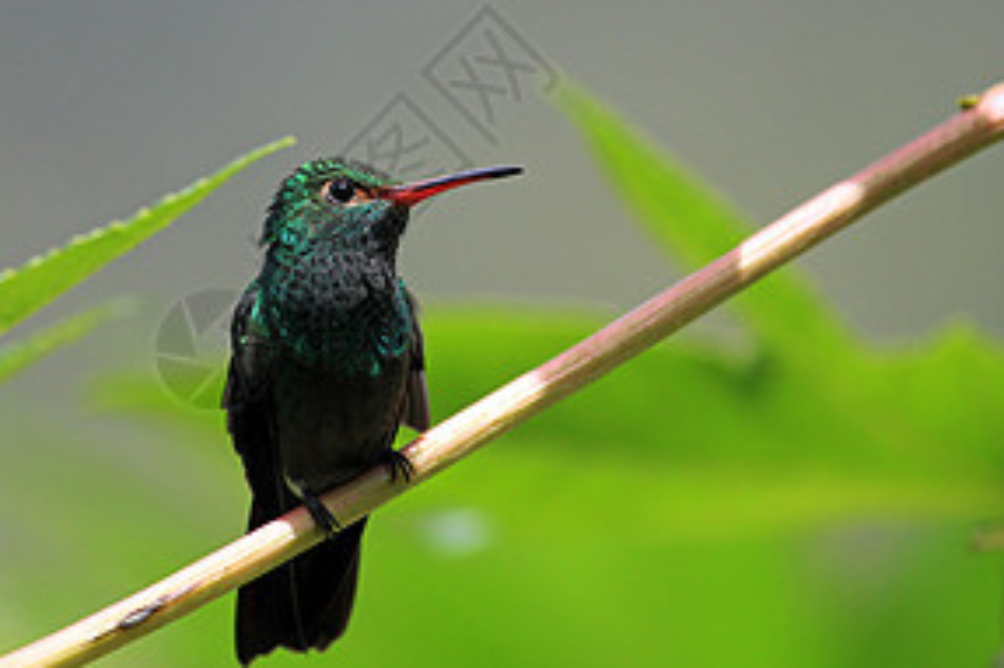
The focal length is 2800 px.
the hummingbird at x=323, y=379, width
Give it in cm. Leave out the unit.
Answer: 3
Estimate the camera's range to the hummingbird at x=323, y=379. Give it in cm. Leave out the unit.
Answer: 44
